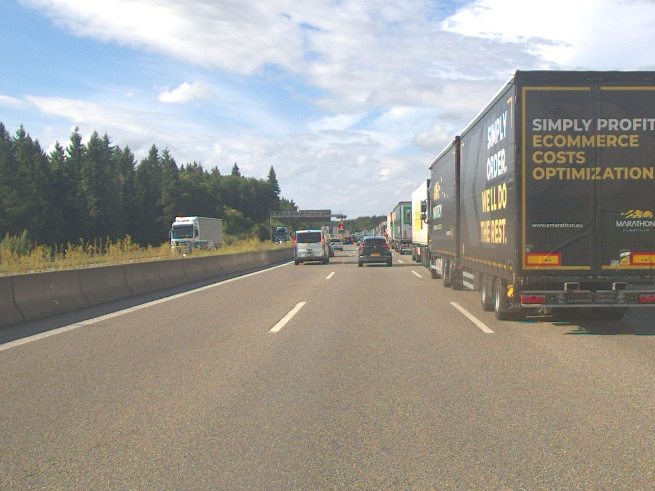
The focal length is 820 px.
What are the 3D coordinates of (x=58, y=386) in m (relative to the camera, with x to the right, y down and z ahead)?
(-2.78, 1.39, 8.80)

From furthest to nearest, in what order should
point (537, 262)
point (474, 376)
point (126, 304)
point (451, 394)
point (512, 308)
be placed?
point (126, 304), point (512, 308), point (537, 262), point (474, 376), point (451, 394)

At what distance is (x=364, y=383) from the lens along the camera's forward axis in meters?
8.74

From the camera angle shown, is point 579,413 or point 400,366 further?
point 400,366

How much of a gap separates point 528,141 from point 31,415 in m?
8.40

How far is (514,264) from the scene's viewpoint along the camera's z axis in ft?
43.2

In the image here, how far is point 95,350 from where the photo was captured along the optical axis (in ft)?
38.6

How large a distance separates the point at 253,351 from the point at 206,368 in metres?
1.52

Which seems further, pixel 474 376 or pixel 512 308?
pixel 512 308

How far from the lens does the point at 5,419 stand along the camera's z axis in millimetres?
7193

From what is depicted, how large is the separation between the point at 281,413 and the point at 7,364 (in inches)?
183

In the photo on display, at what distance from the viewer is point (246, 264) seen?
143ft

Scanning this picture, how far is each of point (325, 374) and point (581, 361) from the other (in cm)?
325

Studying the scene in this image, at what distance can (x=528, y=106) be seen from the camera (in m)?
12.8

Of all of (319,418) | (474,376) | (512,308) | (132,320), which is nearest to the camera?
(319,418)

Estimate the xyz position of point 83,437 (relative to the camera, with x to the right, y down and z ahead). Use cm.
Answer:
(-186, 140, 649)

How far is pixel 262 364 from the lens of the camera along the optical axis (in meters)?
10.2

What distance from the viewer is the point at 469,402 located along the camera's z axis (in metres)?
7.70

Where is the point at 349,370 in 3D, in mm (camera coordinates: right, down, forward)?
(264, 1390, 9631)

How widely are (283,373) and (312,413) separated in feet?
7.52

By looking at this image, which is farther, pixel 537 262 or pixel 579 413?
pixel 537 262

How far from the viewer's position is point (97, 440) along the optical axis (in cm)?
644

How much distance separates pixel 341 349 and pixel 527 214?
141 inches
